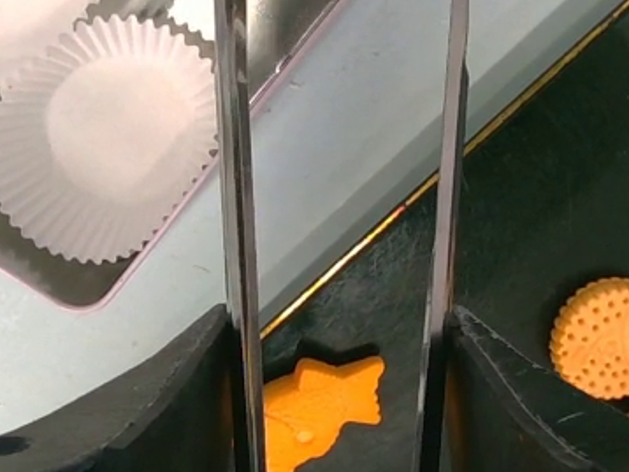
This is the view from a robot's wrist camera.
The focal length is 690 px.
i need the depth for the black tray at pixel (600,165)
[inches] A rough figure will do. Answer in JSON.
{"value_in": 10}
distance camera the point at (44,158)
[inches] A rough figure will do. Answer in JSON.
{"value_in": 9}
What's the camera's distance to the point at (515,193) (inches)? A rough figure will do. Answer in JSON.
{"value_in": 10}
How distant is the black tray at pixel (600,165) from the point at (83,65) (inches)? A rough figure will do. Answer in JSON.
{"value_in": 7}
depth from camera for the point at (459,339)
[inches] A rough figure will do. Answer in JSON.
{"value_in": 5}
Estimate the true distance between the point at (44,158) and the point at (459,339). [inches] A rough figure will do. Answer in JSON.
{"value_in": 6}
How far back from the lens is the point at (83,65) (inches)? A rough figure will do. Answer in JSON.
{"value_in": 9}
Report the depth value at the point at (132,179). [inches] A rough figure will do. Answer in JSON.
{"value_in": 9}
